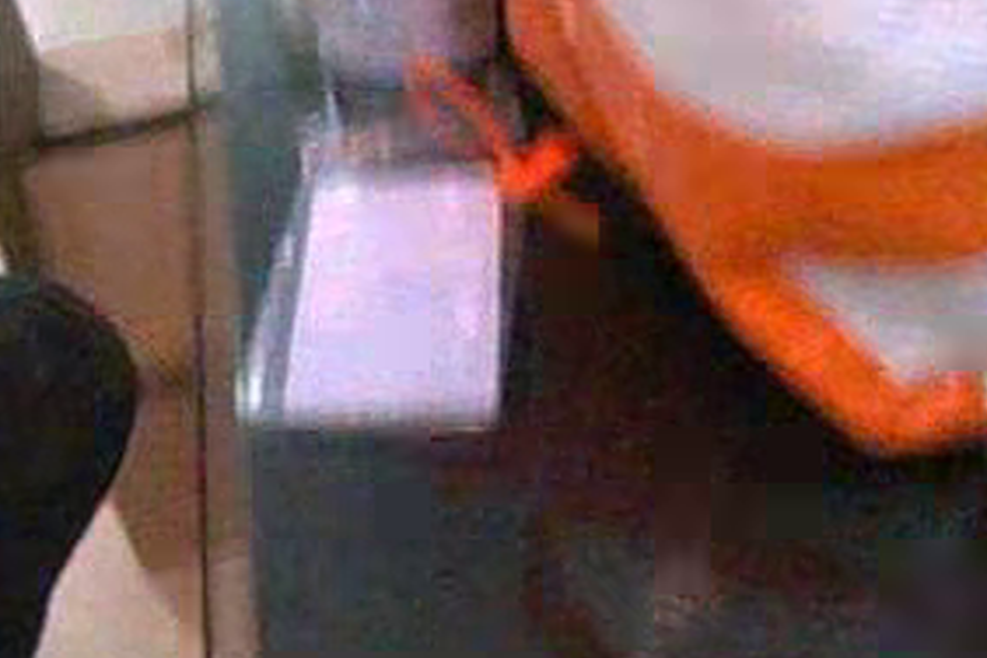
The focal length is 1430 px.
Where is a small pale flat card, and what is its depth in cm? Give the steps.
Location: (393, 295)
Endpoints: (299, 295), (502, 295)
Span in pixels = 502 − 299 = 203 px
True span ≈ 5.4 cm
Distance = focal length × true span ÷ span in pixels = 1430 × 5.4 ÷ 203 = 38.0 cm
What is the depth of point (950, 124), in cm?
26.2
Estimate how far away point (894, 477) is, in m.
0.329
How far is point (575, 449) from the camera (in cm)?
34.7
